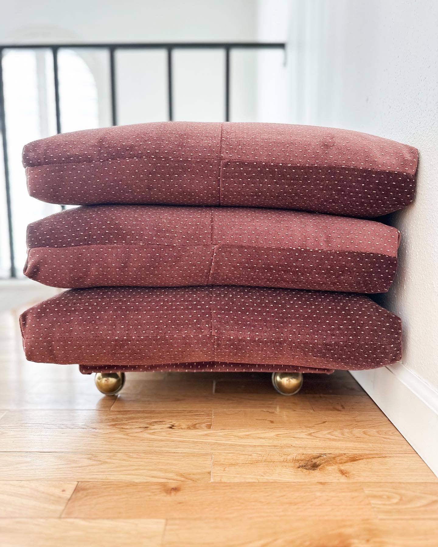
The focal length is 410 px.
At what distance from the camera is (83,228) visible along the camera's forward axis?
65 centimetres

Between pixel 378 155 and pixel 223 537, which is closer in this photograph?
pixel 223 537

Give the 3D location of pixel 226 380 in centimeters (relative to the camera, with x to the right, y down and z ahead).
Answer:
(1, 22, 84)

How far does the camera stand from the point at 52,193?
2.18 ft

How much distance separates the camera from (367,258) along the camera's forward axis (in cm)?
64

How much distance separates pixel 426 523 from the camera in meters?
0.44

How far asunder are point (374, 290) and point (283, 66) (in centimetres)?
148

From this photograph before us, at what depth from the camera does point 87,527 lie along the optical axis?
43 centimetres

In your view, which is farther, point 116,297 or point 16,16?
point 16,16

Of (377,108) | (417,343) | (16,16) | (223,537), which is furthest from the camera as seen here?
(16,16)

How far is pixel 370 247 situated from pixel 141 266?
0.36 meters

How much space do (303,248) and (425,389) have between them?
0.88 ft

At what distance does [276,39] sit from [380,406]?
1.92 m

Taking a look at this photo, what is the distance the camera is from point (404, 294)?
0.67 m

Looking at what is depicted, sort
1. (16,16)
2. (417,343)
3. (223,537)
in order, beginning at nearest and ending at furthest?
(223,537), (417,343), (16,16)

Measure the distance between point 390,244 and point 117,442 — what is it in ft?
1.68

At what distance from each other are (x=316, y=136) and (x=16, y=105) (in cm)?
361

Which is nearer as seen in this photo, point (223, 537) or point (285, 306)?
point (223, 537)

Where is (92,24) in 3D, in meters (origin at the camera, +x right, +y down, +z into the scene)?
(-1.04, -2.04, 3.35)

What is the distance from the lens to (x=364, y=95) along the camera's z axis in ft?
2.72

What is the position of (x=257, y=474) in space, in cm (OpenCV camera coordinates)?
(5, 26, 52)

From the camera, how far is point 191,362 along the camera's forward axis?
71cm

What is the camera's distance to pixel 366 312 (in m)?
0.66
